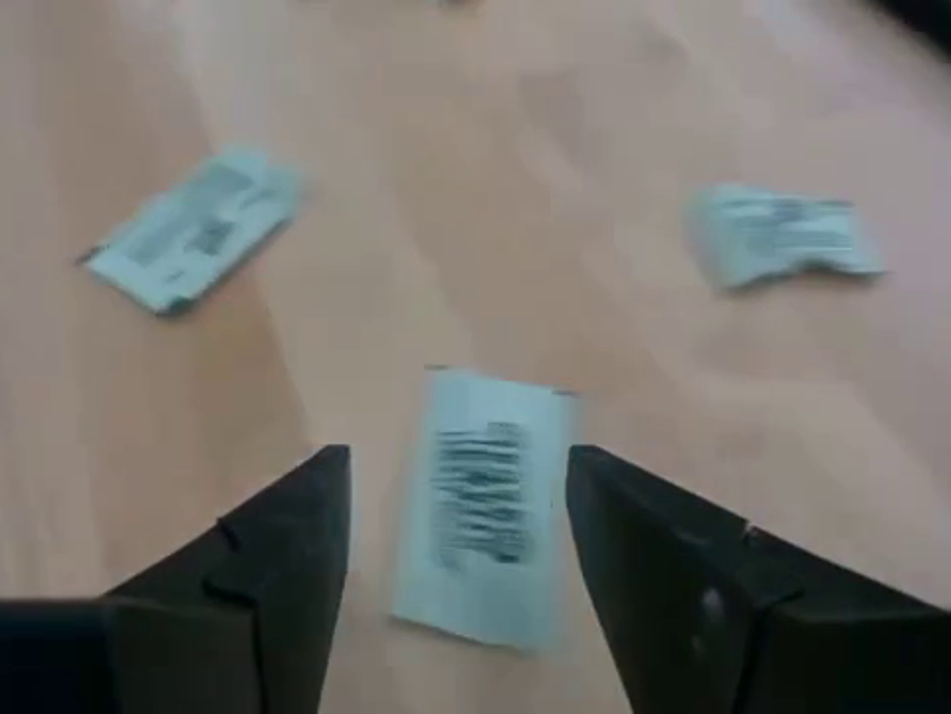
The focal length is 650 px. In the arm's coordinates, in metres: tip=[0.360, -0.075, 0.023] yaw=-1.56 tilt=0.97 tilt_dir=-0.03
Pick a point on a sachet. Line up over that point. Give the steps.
Sachet: at (484, 500)
Going straight down, the gripper lands at: (433, 540)
Offset right in the image ≈ 0.011 m
Offset up in the image ≈ 0.009 m
Image right, in the arm's axes = (cos(yaw), sin(yaw)) = (cos(-1.56), sin(-1.56)) = (0.011, -1.000)
Image up, in the arm's axes = (-sin(yaw), cos(yaw)) = (1.000, 0.011)
Move = offset right * image right + offset up * image up = 0.011 * (0.011, -1.000) + 0.009 * (1.000, 0.011) = (0.009, -0.011) m
New position = tip + move = (0.360, -0.075) + (0.009, -0.011) = (0.369, -0.086) m
Distance to move = sqrt(0.009^2 + (-0.011)^2) = 0.014 m
Lined up before moving (within 0.02 m)? 0.014 < 0.02, so yes
